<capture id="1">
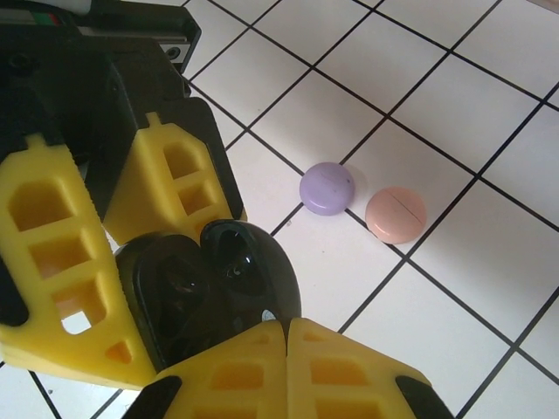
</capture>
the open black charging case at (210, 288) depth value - 9.2cm
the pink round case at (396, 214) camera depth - 28.5cm
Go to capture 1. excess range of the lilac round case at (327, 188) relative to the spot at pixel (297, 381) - 23.9cm
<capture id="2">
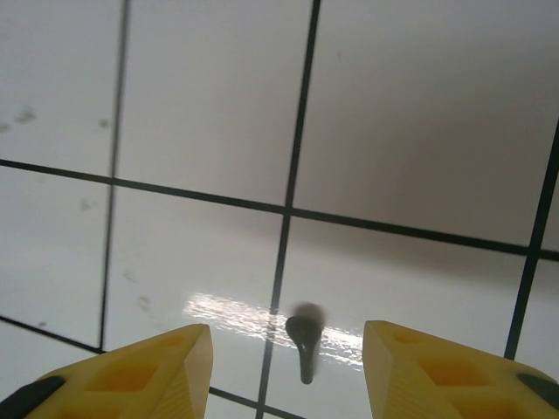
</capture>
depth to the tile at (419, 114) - 14.0cm
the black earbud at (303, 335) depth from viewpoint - 15.5cm
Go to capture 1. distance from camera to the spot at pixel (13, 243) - 6.8cm
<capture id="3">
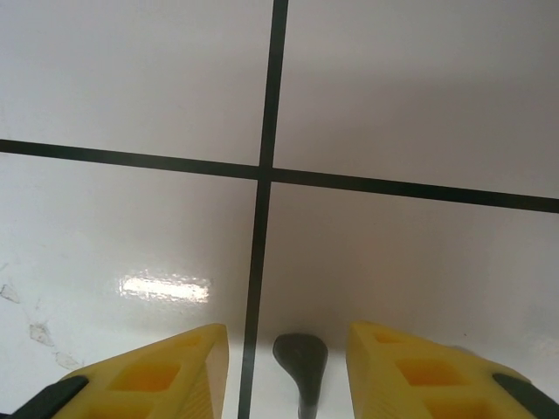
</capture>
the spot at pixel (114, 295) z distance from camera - 11.2cm
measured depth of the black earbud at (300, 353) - 10.2cm
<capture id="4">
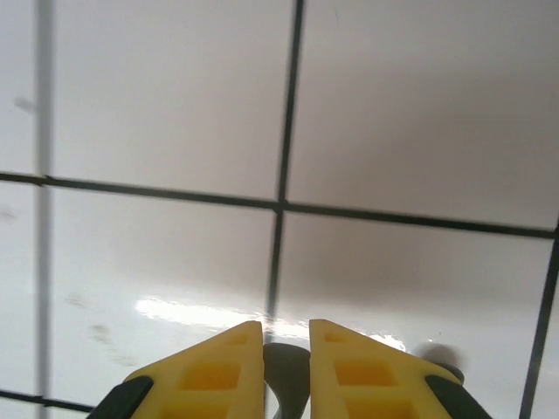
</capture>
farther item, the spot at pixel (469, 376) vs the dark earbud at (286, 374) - The spot at pixel (469, 376)
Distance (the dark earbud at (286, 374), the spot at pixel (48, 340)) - 11.9cm
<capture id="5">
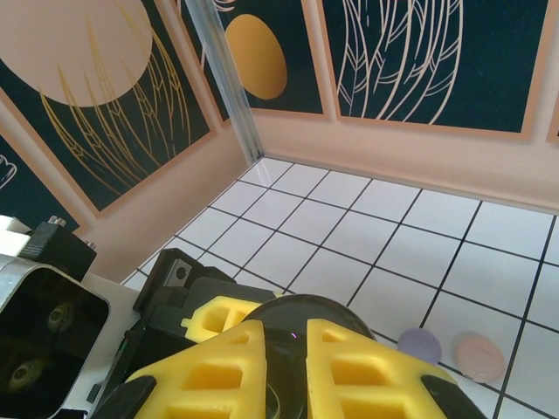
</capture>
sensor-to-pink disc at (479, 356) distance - 38.1cm
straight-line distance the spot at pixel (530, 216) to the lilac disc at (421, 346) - 29.3cm
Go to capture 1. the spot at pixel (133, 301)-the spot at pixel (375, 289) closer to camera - The spot at pixel (133, 301)
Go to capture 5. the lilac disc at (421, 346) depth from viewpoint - 40.6cm
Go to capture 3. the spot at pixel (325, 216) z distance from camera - 10.0cm
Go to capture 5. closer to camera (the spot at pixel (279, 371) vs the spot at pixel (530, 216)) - The spot at pixel (279, 371)
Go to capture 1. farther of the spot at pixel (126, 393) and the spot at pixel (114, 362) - The spot at pixel (126, 393)
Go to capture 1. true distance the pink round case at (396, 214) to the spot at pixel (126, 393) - 27.1cm
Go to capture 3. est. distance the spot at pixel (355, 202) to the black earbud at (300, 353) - 4.8cm
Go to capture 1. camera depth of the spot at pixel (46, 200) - 7.5cm
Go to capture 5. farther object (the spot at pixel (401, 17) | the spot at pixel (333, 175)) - The spot at pixel (333, 175)
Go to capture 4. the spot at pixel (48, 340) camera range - 15.1cm
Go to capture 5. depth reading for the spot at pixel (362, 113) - 65.4cm
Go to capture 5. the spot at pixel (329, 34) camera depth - 59.2cm
